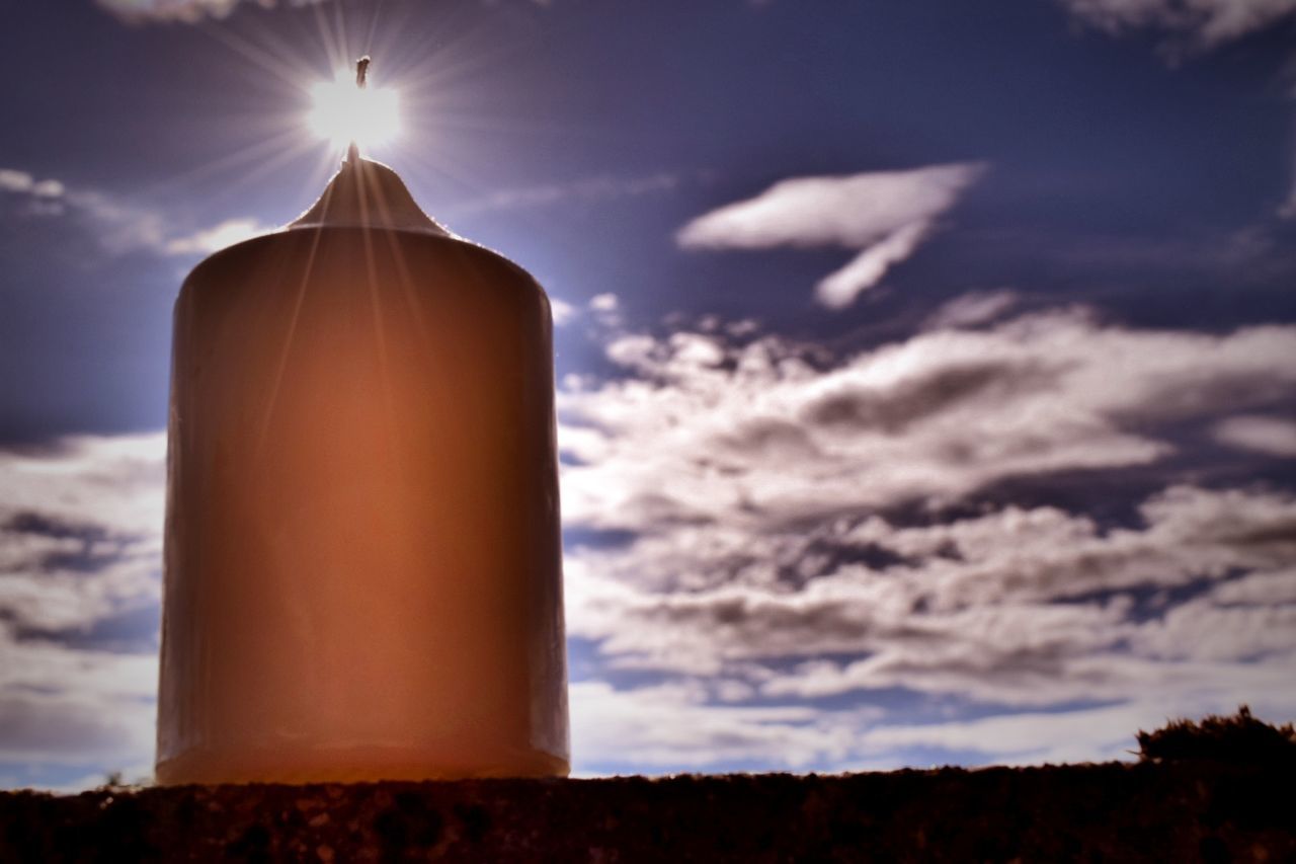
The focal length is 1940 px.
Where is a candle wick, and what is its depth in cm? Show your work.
Location: (360, 86)
Edge pixels: (351, 164), (365, 55)
Apparent size = sqrt((365 - 351)^2 + (164 - 55)^2) = 110 px
Real size: about 2.1 cm
Depth = focal length * real size / apparent size = 1940 * 2.1 / 110 = 37.0 cm
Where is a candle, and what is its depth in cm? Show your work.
Location: (359, 506)
Edge pixels: (354, 148), (359, 776)
Apparent size = sqrt((359 - 354)^2 + (776 - 148)^2) = 628 px
Real size: about 10.3 cm
Depth = focal length * real size / apparent size = 1940 * 10.3 / 628 = 31.8 cm
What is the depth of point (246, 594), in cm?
31.3
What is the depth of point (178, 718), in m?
0.319
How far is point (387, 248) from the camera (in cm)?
32.8
